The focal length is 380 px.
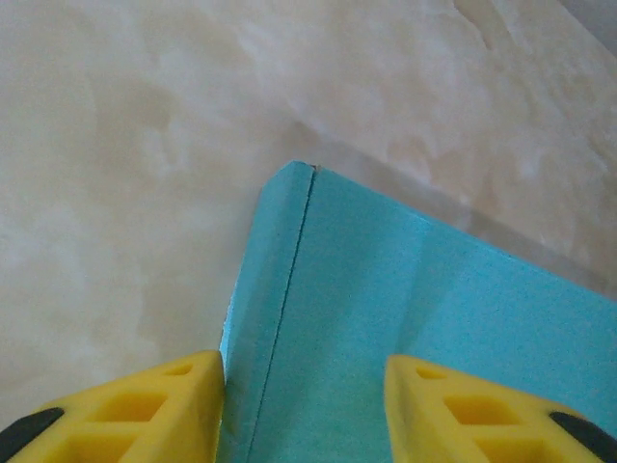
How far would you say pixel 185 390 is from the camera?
2.81 inches

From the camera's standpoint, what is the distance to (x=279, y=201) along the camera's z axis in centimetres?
9.7

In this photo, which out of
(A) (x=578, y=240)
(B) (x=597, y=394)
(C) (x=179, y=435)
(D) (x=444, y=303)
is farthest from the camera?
(A) (x=578, y=240)

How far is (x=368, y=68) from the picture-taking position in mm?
149

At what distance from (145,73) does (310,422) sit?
0.342 ft

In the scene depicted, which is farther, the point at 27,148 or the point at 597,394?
the point at 597,394

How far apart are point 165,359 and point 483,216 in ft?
0.463

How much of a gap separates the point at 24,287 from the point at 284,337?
0.064 meters

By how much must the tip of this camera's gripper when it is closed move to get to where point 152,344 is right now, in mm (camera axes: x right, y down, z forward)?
(-41, -5, 7)

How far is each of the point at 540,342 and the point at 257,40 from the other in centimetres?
14.0

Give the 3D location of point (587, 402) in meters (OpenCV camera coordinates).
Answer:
(0.106, 0.062, 0.139)

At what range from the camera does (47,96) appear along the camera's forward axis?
3.84 inches

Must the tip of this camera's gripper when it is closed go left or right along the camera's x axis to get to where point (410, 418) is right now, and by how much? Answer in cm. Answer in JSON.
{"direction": "right", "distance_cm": 2.1}

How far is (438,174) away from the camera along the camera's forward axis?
0.521 feet

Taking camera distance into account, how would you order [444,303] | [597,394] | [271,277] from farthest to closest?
[597,394] → [444,303] → [271,277]

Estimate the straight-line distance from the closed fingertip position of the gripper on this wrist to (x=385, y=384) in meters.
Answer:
0.020

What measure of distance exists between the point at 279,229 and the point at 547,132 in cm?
18.4

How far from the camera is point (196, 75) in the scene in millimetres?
117

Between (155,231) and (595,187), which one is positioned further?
(595,187)

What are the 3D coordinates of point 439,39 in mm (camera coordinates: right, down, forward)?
(63, -89, 172)

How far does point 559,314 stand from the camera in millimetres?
134

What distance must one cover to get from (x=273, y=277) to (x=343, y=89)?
0.087 meters

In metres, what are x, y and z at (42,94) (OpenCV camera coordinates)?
(-0.067, -0.036, 0.097)

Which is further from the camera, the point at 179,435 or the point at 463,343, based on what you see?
the point at 463,343

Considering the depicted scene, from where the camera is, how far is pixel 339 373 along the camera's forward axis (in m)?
0.090

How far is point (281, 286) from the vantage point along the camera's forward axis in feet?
0.285

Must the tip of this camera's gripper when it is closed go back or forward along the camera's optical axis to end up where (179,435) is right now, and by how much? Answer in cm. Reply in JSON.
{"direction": "back", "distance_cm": 3.0}
